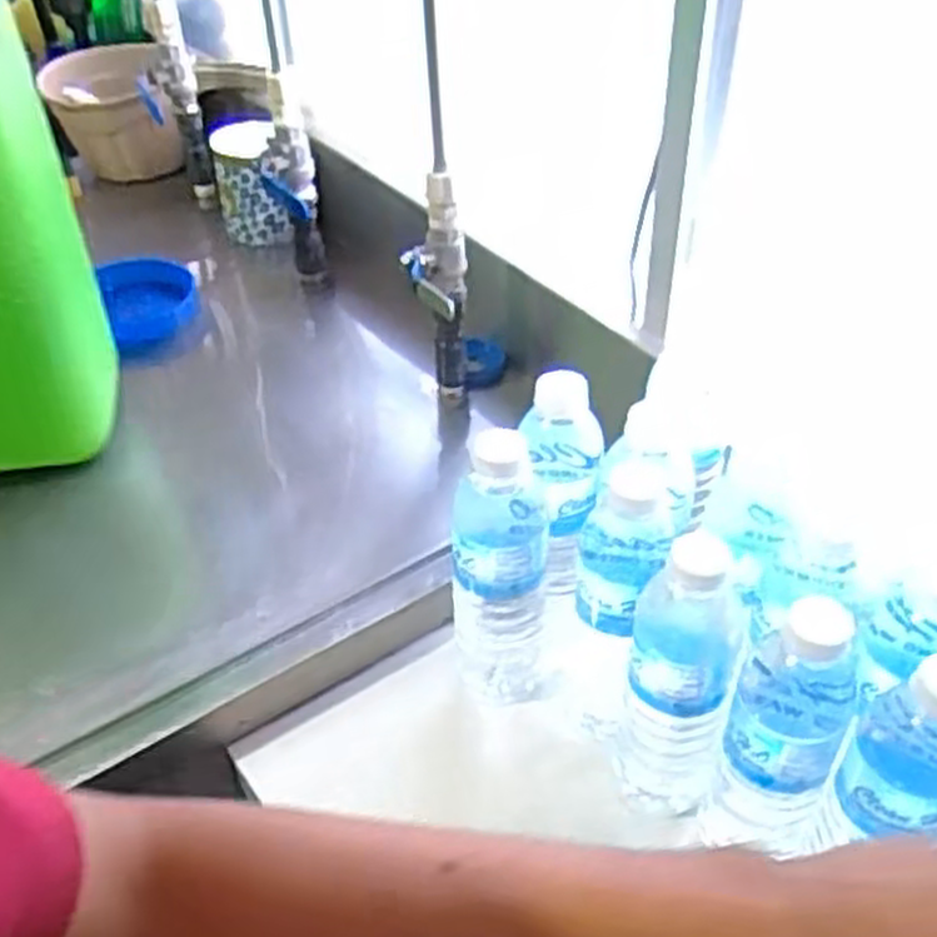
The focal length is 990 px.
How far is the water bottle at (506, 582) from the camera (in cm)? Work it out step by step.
Opposite edges: (499, 427), (499, 705)
Actual size ≈ 17.8 cm
Apparent size = 705 − 427 = 278 px
Distance = focal length × actual size / apparent size = 990 × 17.8 / 278 = 63.4 cm
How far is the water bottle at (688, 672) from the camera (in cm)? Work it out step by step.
Opposite edges: (704, 531), (657, 813)
Actual size ≈ 16.6 cm
Apparent size = √((704 − 657)² + (813 − 531)²) = 286 px
Distance = focal length × actual size / apparent size = 990 × 16.6 / 286 = 57.5 cm
